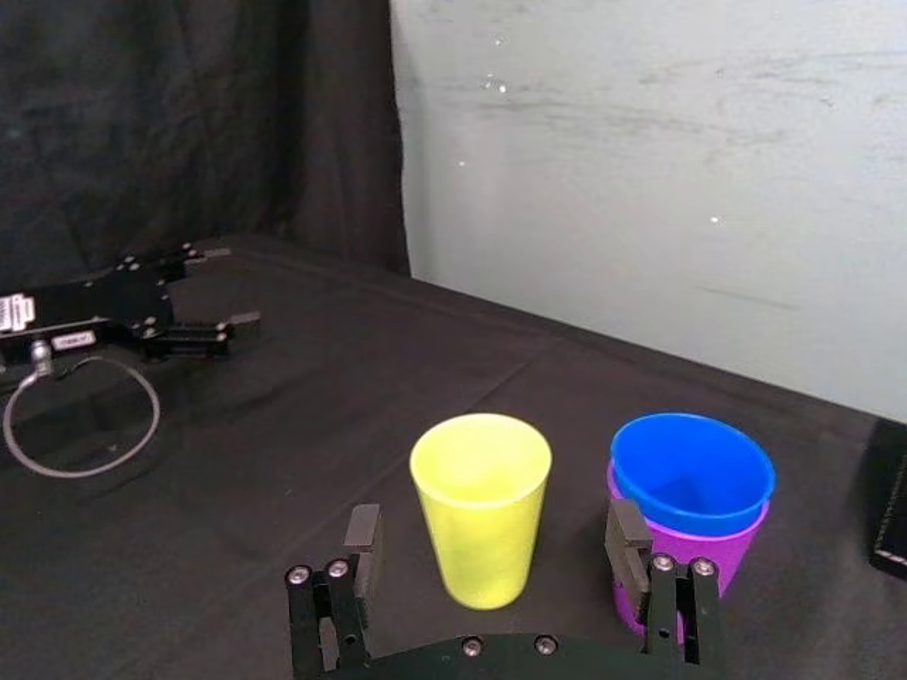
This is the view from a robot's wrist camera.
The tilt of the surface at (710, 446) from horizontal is 84°.
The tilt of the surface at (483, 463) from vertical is 8°.
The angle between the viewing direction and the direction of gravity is 61°.
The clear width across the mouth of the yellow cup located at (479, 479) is 5.8cm.
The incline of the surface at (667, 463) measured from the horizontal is 84°.
